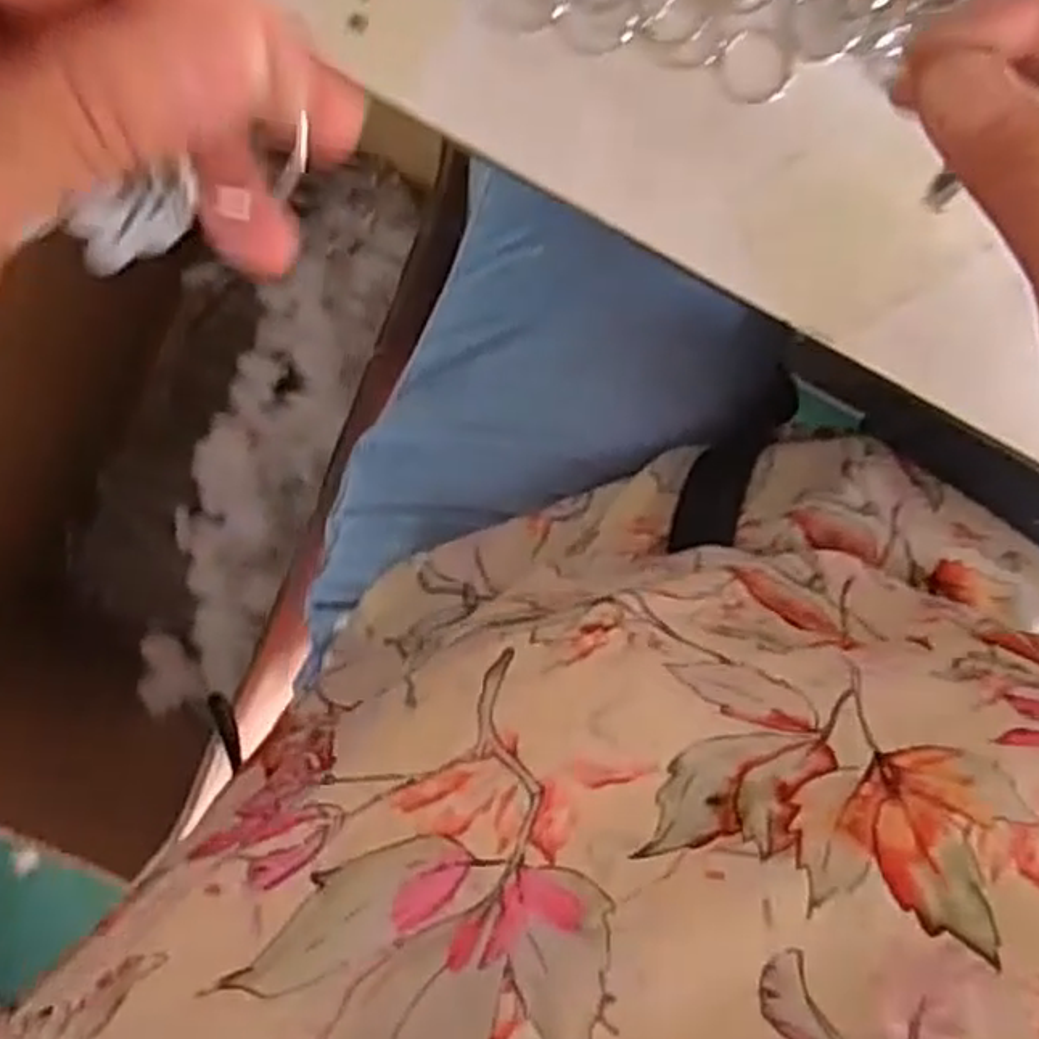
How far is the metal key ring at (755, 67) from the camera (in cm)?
35.0
